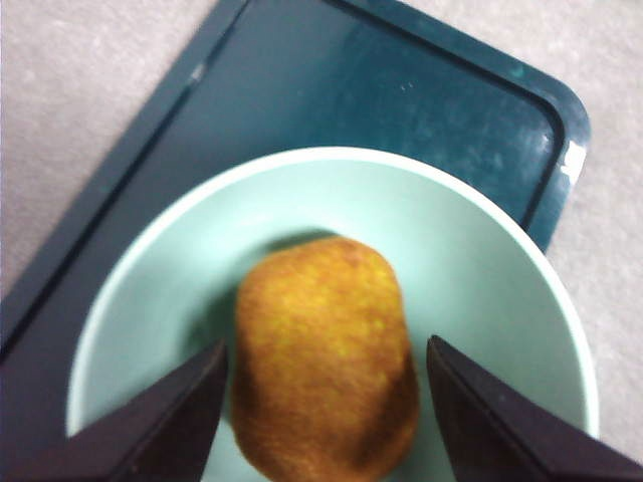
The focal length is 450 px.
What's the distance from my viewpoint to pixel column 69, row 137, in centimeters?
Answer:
Roughly 17.8 cm.
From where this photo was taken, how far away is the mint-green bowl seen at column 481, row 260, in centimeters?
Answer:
Looks like 13.2 cm.
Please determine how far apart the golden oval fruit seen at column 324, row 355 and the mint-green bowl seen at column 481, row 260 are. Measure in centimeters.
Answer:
~5.3 cm
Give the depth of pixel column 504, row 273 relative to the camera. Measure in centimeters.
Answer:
12.7 cm or so.
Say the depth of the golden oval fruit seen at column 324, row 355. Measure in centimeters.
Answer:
Maybe 11.7 cm.
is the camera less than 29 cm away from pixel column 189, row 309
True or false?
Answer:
true
